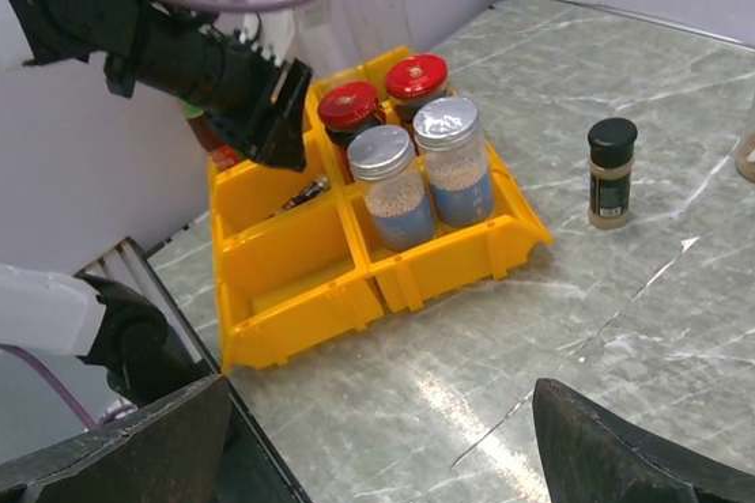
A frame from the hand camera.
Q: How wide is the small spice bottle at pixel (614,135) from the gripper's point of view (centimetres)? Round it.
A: 3
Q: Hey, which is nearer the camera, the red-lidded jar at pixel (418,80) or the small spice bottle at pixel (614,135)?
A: small spice bottle
